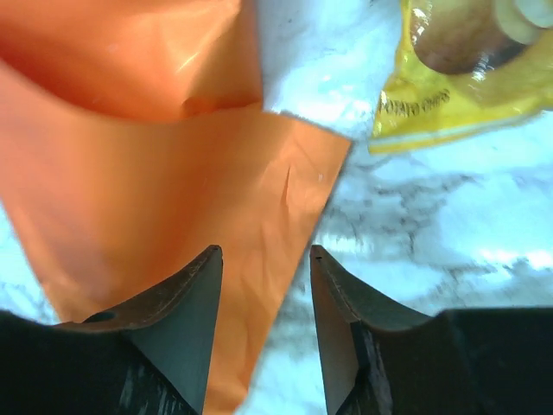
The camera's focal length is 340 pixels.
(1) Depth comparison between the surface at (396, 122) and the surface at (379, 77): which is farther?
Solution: surface at (379, 77)
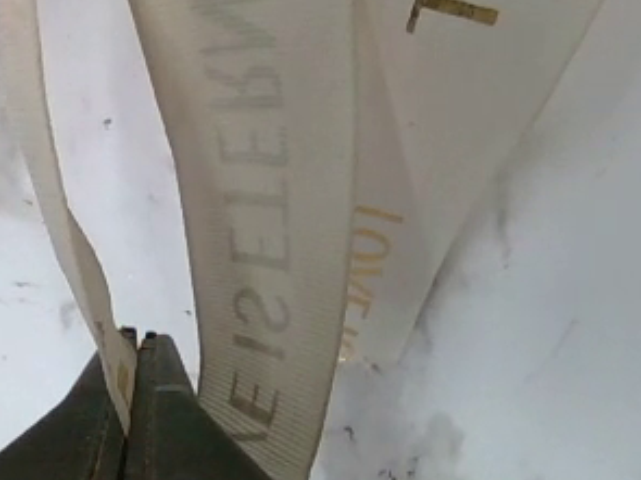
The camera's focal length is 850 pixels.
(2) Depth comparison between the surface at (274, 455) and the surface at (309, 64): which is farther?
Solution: surface at (274, 455)
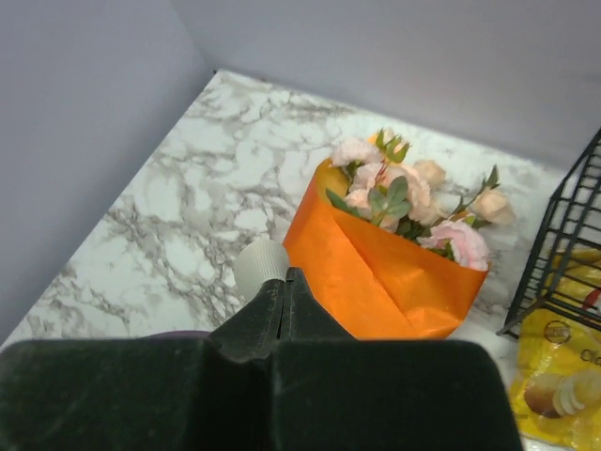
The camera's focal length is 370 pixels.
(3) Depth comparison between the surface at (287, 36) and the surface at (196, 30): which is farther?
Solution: surface at (196, 30)
